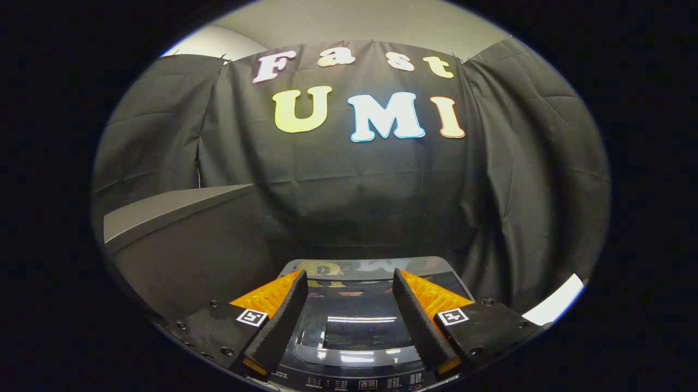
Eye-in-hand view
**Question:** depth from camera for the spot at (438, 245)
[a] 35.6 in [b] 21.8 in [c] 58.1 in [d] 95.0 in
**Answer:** [a]

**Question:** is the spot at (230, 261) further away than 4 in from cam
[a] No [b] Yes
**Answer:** [b]

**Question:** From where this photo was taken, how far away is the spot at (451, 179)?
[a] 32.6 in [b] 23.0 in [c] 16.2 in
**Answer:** [a]

